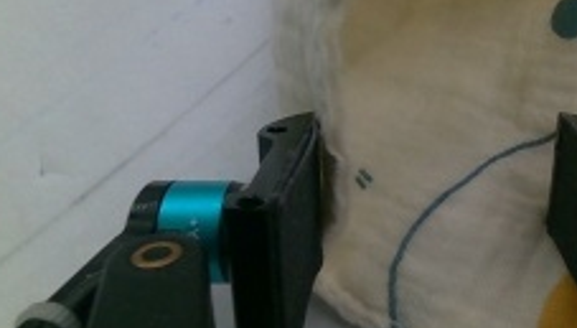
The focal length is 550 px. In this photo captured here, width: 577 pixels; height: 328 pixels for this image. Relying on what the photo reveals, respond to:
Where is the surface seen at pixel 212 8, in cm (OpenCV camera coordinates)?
(-1.9, -4.0, 14.5)

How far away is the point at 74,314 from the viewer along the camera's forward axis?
0.231ft

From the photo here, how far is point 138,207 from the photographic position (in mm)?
80

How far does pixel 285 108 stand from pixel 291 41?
0.044ft

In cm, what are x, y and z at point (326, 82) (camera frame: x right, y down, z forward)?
(0.7, -1.4, 9.8)

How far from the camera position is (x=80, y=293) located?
7.3cm

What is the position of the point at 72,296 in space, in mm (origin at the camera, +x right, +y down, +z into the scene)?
(-25, 16, 72)

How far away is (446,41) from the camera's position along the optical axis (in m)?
0.112

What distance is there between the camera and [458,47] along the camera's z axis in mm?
111

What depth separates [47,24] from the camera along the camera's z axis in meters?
0.151

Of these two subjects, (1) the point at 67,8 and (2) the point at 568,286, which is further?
(1) the point at 67,8

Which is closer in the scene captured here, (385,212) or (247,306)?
(247,306)

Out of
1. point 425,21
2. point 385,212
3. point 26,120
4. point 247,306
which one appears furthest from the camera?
point 26,120

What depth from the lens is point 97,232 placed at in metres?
0.121

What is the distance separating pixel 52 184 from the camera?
5.03 inches

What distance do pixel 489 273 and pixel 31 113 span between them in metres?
0.108

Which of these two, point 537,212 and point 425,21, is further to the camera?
point 425,21

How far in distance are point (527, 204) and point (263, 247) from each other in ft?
0.159

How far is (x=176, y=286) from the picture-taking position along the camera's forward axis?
65 millimetres

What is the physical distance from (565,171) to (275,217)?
0.161 feet

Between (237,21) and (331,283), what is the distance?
0.078m

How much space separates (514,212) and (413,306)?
0.079 feet

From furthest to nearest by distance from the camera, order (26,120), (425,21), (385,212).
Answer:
1. (26,120)
2. (425,21)
3. (385,212)
